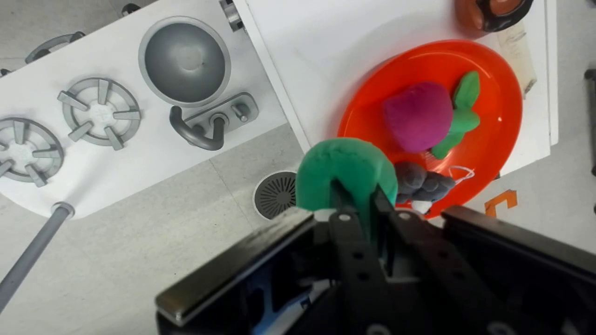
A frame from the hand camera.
Sweeping your eyes across from the left edge, would the magenta plush be seen after or before the midpoint? -> after
Which side of the frame should the arm head for if it wants to touch the green toy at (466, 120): right or left? -> right
Does the right side of the frame lie nearer to the green toy than the left side does? -> yes
